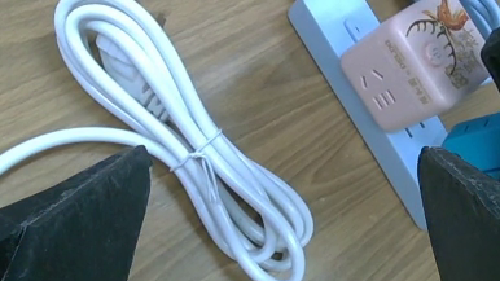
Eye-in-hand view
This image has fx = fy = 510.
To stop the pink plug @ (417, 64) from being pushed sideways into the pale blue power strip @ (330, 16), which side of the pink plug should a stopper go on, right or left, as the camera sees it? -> left
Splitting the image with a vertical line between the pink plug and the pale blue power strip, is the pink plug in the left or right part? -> right
